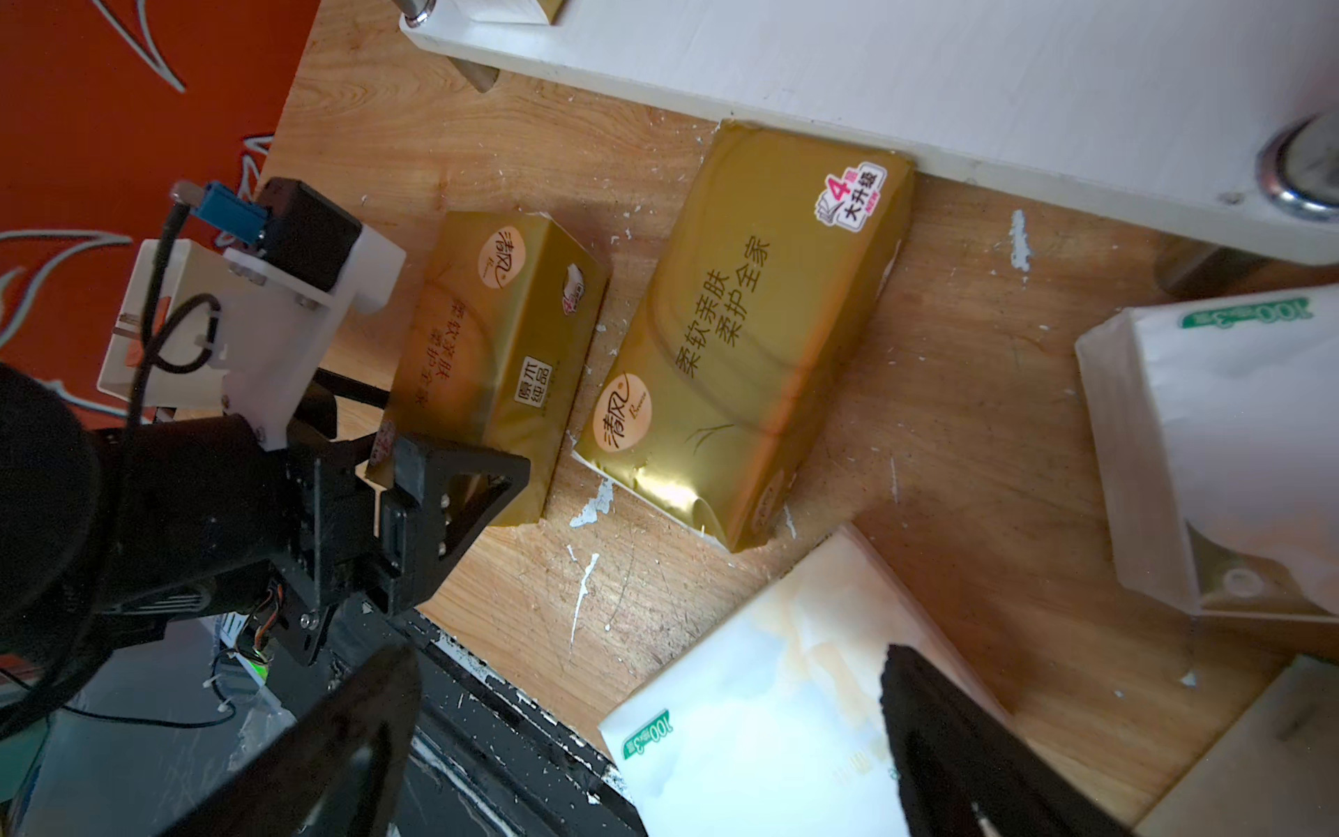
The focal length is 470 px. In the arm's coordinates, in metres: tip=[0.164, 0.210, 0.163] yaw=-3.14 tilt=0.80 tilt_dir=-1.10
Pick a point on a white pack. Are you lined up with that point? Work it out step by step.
White pack: pixel (760, 688)
Where the gripper would land if it went straight down: (763, 605)
Error right in the image ≈ -0.001 m
Error up in the image ≈ -0.027 m
Image right, in the arm's axes = (cos(yaw), sin(yaw)) = (cos(-3.14), sin(-3.14)) = (-1.000, -0.002)
Image up, in the arm's axes = (-sin(yaw), cos(yaw)) = (0.002, -1.000)
Move = error right * image right + error up * image up = -0.001 * (-1.000, -0.002) + (-0.027) * (0.002, -1.000) = (0.001, 0.027) m
Target = tip + move = (0.164, 0.210) + (0.001, 0.027) = (0.165, 0.237) m
Distance to move = sqrt(0.001^2 + 0.027^2) = 0.027 m
Lined up (within 0.02 m)? 0.027 >= 0.02, so no
